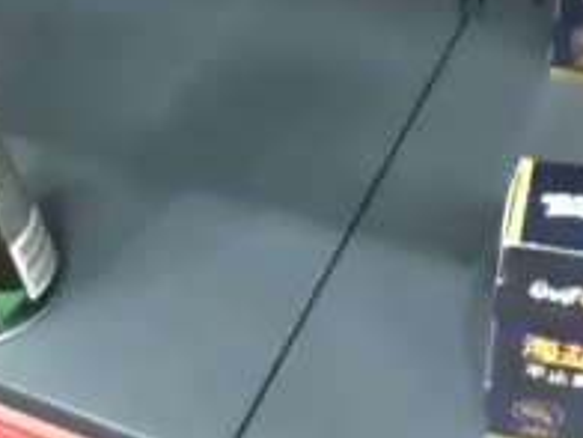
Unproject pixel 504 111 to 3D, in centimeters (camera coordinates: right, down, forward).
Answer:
(10.0, -5.0, 45.8)

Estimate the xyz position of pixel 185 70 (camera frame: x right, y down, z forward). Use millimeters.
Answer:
(-53, -75, 500)

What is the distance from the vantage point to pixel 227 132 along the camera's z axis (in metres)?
0.465

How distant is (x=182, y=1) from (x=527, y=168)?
302mm

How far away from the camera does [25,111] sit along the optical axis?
0.491 meters

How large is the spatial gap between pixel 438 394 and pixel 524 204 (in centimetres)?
10.9

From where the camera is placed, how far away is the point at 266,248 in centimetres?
41.5

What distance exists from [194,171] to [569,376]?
210mm

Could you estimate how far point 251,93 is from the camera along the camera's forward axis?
1.583 feet

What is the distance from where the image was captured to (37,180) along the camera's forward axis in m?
0.457

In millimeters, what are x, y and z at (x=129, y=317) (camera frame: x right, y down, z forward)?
(-65, 40, 398)

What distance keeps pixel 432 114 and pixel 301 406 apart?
167mm

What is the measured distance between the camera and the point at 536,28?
1.624 ft

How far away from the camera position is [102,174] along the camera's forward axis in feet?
1.490

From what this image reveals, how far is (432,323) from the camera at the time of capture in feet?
1.247

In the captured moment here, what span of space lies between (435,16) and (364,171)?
0.381 ft

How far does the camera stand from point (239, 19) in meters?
0.522
